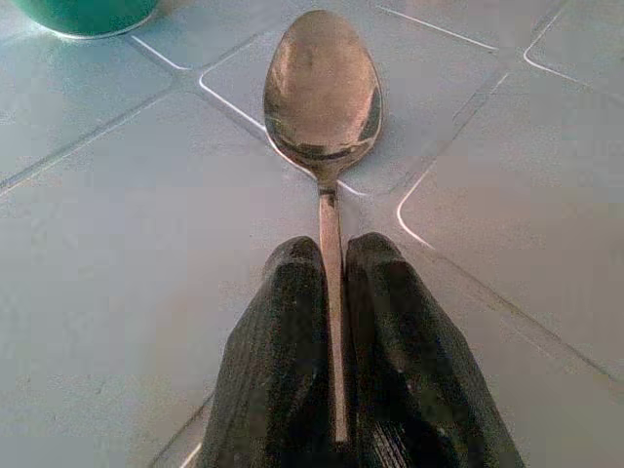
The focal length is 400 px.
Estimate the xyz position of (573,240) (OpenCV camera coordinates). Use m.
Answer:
(0.071, 0.003, 0.106)

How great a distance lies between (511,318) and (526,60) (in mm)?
110

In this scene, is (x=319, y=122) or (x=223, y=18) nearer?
(x=319, y=122)

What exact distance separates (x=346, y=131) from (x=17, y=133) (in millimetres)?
118

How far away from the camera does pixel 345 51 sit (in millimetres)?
131

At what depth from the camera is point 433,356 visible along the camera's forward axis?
6.1 cm

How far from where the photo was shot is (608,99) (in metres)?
0.136

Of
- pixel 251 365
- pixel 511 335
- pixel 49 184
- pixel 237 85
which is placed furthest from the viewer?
pixel 237 85

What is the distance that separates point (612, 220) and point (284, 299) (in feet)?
0.319

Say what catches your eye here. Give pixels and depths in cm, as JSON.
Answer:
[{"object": "spoon", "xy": [324, 108], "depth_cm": 13.0}]

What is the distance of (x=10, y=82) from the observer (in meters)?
0.161

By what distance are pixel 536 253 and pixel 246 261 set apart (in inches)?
3.06

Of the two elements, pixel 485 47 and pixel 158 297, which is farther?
pixel 485 47

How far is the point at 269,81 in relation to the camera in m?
0.134

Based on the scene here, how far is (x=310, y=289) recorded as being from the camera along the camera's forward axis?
74 mm

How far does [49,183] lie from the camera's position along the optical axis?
127 millimetres

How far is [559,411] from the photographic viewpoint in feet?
0.269

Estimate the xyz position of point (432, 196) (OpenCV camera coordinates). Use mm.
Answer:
(36, -9, 118)
